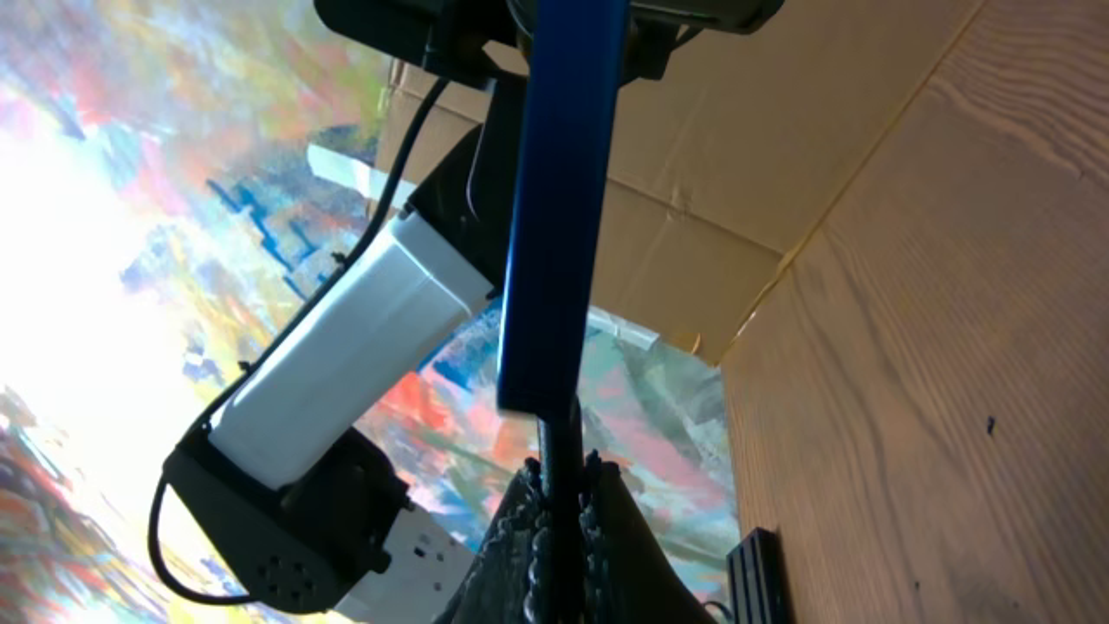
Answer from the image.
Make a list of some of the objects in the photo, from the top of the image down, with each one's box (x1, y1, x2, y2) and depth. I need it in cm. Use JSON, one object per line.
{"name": "colorful painted backdrop", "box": [0, 0, 738, 622], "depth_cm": 96.6}
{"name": "cardboard sheet", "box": [378, 0, 974, 364], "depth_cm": 73.0}
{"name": "black plastic part", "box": [728, 529, 790, 624], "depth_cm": 52.5}

